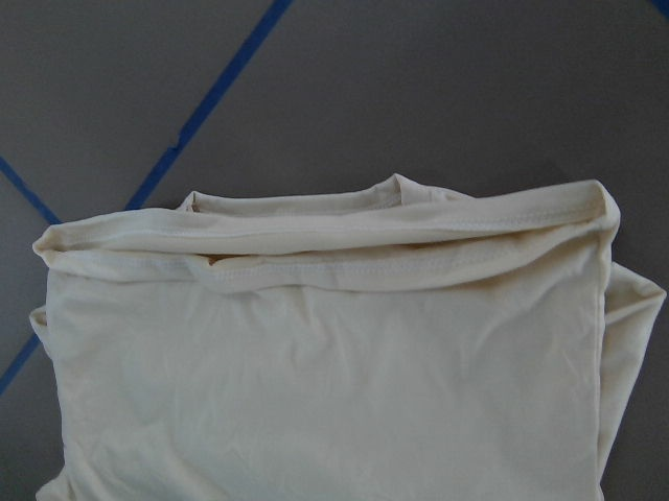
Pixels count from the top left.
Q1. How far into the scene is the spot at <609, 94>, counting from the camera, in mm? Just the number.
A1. 265

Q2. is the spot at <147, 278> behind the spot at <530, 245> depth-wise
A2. yes

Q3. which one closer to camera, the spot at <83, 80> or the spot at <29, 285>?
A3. spot at <83, 80>

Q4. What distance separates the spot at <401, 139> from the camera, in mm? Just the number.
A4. 303

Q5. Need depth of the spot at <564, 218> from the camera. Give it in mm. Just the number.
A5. 265

